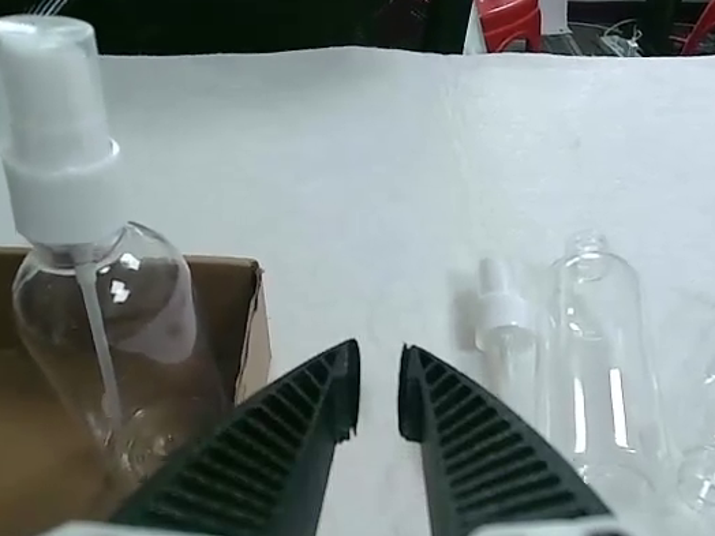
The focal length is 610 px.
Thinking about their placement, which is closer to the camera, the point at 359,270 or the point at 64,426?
the point at 64,426

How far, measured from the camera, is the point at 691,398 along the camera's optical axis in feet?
0.765

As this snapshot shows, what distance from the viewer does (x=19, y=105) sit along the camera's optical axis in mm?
116

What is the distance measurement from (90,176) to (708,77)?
41.3 cm

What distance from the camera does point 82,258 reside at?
0.141 m

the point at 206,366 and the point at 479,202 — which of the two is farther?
the point at 479,202

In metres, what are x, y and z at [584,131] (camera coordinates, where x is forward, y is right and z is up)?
(0.357, 0.134, 0.081)

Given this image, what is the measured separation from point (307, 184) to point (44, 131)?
207 millimetres

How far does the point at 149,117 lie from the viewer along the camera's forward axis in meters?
0.362

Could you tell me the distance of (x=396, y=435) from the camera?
0.223 metres

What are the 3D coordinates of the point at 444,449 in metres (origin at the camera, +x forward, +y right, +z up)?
(0.101, 0.014, -0.030)

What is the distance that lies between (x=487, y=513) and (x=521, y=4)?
157.3 cm

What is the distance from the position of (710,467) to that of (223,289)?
18.3cm

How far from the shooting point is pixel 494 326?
0.816 ft

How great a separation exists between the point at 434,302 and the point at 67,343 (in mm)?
155

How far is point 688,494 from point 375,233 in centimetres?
16.8

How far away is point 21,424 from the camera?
227 millimetres

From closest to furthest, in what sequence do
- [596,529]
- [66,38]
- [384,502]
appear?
[596,529] < [66,38] < [384,502]

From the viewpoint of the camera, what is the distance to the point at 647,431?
224mm

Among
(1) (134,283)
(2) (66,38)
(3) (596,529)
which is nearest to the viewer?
(3) (596,529)

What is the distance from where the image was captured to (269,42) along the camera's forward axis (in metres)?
0.579

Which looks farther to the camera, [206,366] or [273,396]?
[206,366]

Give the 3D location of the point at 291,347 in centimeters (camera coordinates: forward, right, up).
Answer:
(25.1, -2.7, -3.2)
